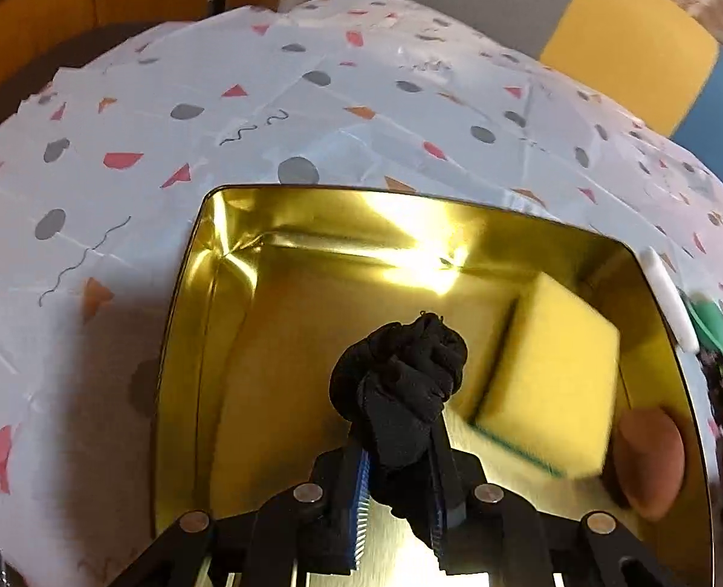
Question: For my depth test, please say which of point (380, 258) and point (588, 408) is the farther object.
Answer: point (380, 258)

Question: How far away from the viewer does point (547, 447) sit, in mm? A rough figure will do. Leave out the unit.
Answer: 151

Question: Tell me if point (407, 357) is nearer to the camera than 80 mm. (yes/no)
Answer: No

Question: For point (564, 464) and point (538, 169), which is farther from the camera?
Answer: point (538, 169)

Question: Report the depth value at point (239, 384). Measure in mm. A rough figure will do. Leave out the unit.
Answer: 170

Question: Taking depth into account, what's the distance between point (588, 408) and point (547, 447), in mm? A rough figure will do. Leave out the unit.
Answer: 32

